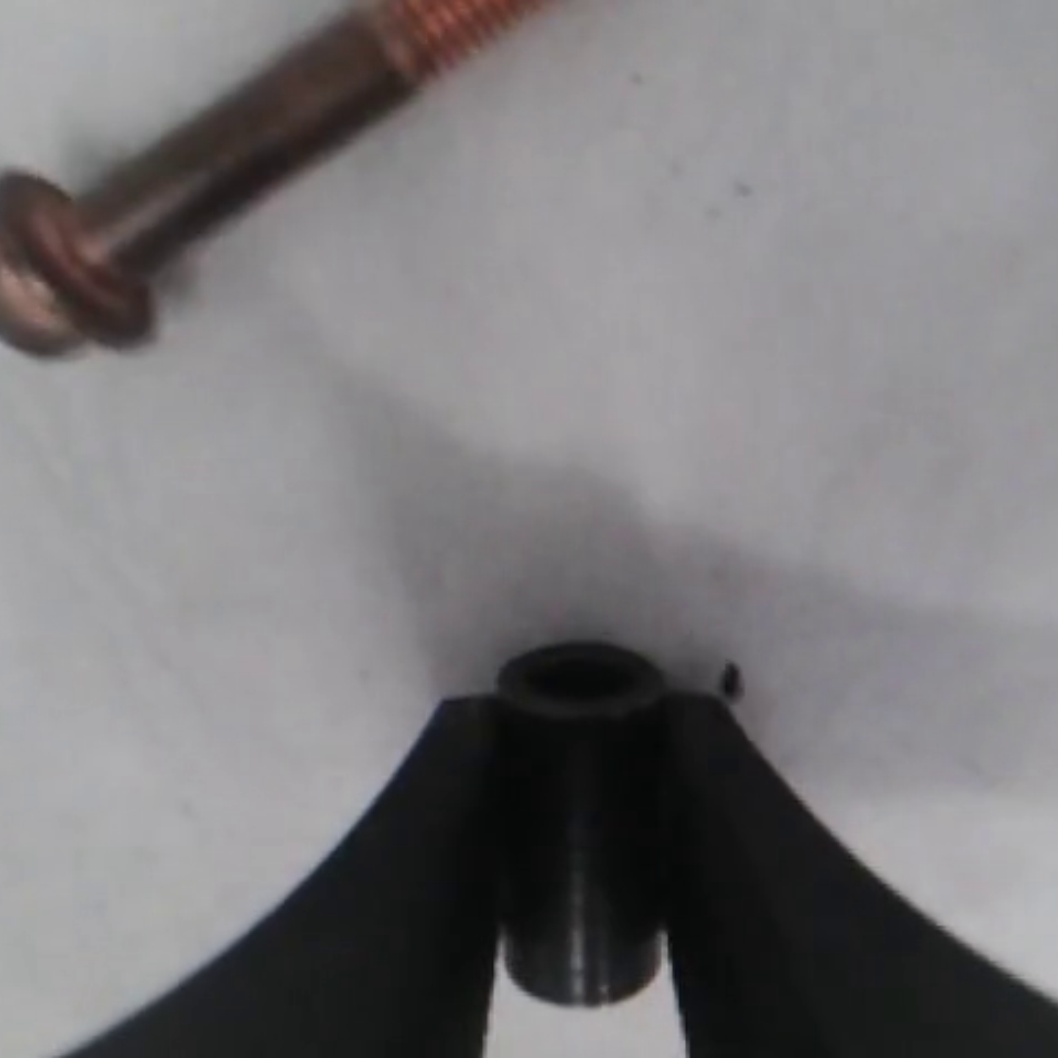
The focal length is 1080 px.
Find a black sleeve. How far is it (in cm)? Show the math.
Pixel: (583, 838)
Edge pixels: (584, 642), (584, 1006)
Apparent span = 1006 - 642 = 364 px
Real span ≈ 3.7 cm
Depth = focal length × real span / apparent span = 1080 × 3.7 / 364 = 11.0 cm
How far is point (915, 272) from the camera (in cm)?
11.6
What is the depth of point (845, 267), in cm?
11.6
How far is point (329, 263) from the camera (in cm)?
12.0
